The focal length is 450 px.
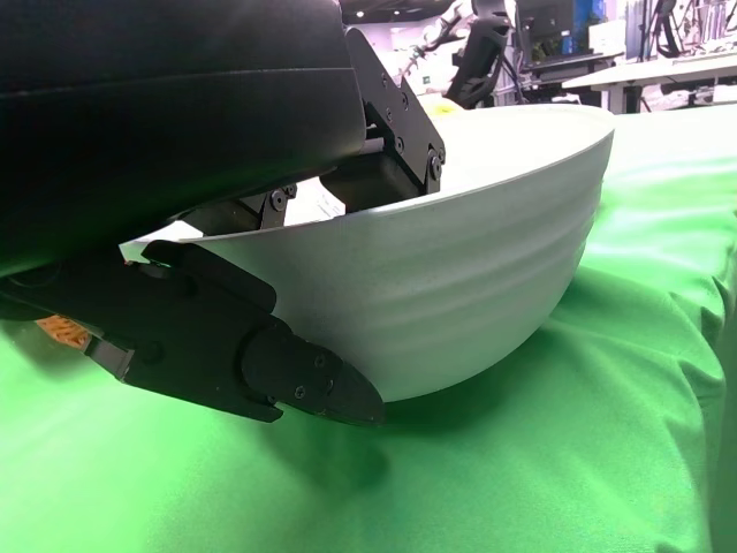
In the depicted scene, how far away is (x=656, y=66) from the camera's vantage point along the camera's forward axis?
1682 mm

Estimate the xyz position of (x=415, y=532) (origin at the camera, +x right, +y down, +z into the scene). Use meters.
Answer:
(0.012, 0.078, 0.136)

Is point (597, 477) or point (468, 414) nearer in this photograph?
point (597, 477)

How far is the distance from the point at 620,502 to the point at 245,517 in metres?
0.119

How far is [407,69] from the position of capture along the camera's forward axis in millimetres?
2702

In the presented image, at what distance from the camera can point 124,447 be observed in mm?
193

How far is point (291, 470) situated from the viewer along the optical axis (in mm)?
167

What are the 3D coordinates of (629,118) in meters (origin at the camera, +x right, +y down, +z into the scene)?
(0.399, -0.250, 0.703)

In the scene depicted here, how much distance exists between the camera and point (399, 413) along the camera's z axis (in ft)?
0.608

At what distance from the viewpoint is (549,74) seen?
3381 mm

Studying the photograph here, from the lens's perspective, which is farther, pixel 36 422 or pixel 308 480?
pixel 36 422

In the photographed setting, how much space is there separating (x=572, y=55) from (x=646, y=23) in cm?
105.2

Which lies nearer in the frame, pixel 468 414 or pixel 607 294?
pixel 468 414

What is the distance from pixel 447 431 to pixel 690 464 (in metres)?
0.080

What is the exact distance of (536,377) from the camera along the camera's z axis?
0.625 ft

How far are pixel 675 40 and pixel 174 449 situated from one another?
489.9 cm

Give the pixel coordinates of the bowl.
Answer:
[461, 312]

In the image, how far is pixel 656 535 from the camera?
12.4 centimetres
